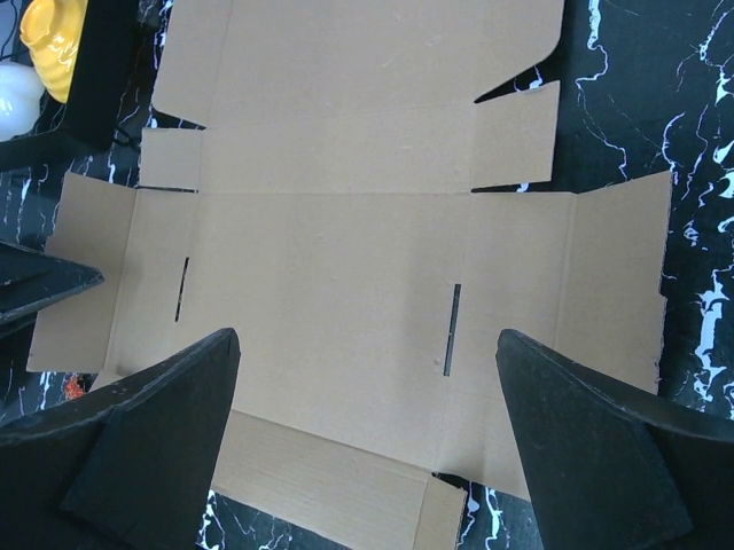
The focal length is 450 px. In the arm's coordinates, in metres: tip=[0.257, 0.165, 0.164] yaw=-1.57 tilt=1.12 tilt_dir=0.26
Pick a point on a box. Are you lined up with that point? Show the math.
Box: at (314, 224)
Spot straight below the gripper: (482, 349)
Error right in the picture ≈ -0.123 m
Error up in the picture ≈ 0.099 m
Picture right, in the arm's axes = (cos(yaw), sin(yaw)) = (cos(-1.57), sin(-1.57)) = (0.001, -1.000)
Picture up, in the arm's axes = (-sin(yaw), cos(yaw)) = (1.000, 0.001)
Move = error right × picture right + error up × picture up = -0.123 × (0.001, -1.000) + 0.099 × (1.000, 0.001) = (0.099, 0.123) m
Target = tip + move = (0.257, 0.165) + (0.099, 0.123) = (0.356, 0.288) m
Length of the move = √(0.099² + 0.123²) = 0.158 m
Lined up (within 0.02 m)? 0.158 ≥ 0.02, so no
